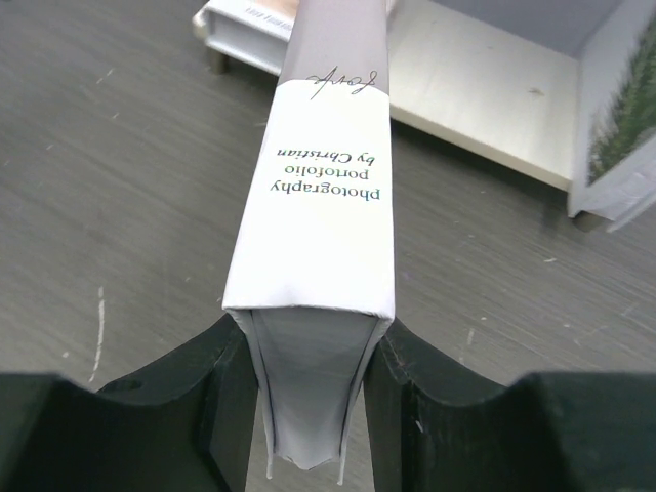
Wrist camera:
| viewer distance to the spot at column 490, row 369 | 15.9 inches. |
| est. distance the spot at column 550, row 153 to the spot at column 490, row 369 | 9.0 inches. |
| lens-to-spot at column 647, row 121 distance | 14.2 inches. |
